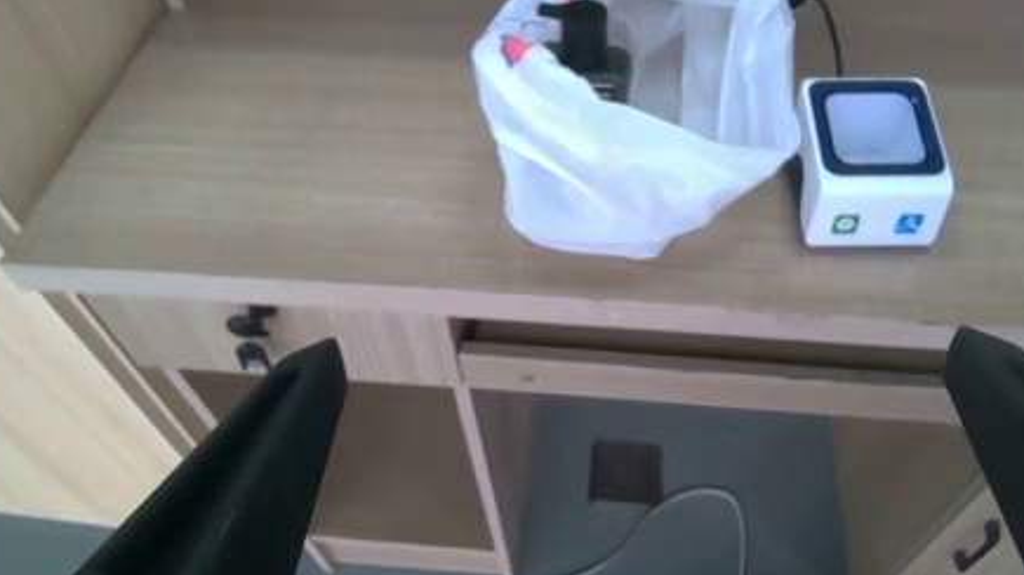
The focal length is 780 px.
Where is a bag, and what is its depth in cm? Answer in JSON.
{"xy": [624, 170], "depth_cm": 50.5}
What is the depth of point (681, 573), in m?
1.176
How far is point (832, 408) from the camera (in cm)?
66.8
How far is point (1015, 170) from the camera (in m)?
0.619
